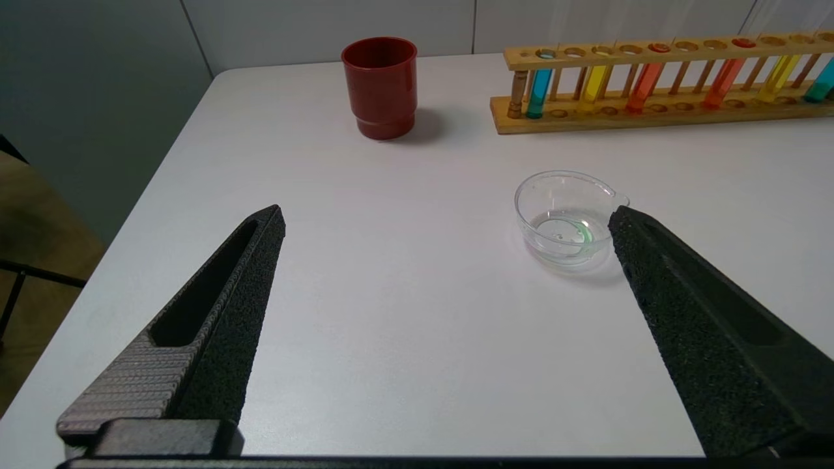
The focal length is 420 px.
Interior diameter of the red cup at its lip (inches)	2.9 in
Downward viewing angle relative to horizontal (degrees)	48°
